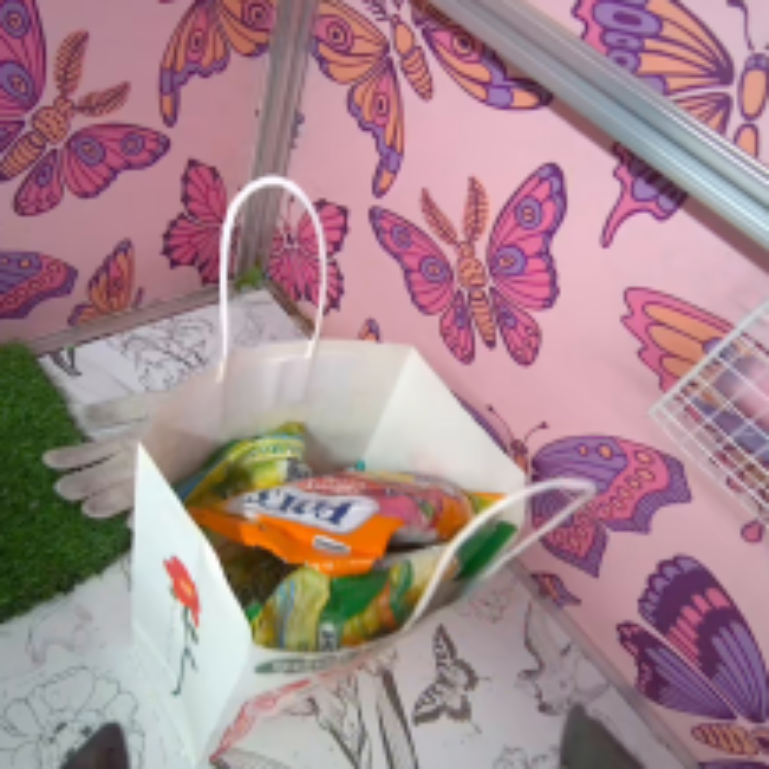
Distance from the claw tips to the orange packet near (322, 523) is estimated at 17.7 cm.
